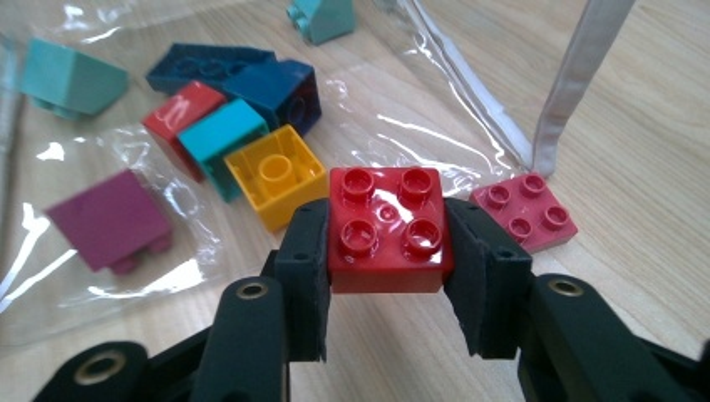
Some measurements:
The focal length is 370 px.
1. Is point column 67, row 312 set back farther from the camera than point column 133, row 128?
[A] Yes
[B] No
[B]
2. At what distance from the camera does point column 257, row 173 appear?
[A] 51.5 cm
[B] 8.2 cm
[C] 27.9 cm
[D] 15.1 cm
[D]
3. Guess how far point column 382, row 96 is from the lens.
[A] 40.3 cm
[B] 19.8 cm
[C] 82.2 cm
[B]
